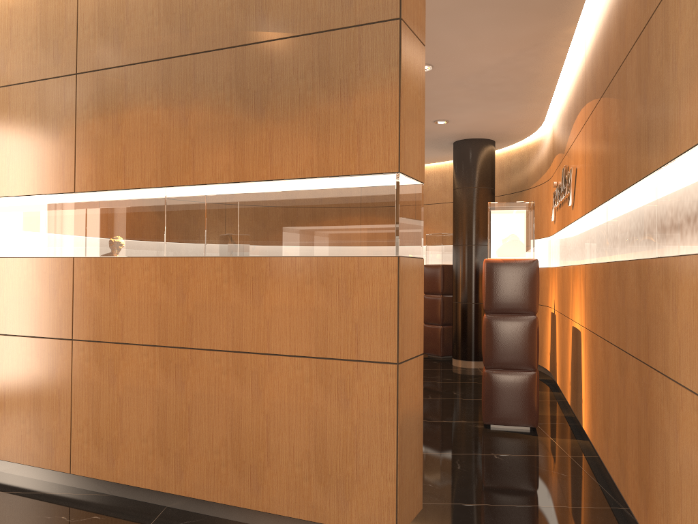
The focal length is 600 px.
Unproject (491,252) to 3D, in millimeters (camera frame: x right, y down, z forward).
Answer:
(1264, -88, 5376)

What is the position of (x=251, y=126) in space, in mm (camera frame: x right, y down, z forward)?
(-527, -729, 3259)

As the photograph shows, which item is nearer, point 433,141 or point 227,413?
point 227,413

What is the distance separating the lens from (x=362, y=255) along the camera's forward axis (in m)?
2.99

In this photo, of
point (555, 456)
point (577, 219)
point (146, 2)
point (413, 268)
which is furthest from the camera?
point (577, 219)

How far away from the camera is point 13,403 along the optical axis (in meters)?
3.97

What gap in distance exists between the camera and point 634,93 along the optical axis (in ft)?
10.6

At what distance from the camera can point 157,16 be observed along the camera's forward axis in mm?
3536

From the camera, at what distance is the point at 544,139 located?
26.9ft

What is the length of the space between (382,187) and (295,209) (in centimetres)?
49

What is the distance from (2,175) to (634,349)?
406cm

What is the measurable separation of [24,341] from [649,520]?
148 inches

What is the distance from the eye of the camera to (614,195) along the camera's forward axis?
3733mm

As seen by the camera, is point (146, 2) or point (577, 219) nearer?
point (146, 2)

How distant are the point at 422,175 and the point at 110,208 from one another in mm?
1896

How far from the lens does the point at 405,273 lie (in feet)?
9.80

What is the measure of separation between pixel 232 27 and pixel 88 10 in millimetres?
1117

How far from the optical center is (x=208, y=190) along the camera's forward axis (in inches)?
133

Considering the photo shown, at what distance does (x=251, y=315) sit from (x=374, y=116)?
1220 mm

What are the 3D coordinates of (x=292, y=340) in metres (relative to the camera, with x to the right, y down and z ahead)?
(-0.29, 0.40, 3.13)

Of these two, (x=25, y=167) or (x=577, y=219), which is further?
(x=577, y=219)

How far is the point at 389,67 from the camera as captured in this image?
2.94 meters

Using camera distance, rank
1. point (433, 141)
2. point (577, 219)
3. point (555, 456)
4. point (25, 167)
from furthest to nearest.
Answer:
point (433, 141), point (577, 219), point (555, 456), point (25, 167)
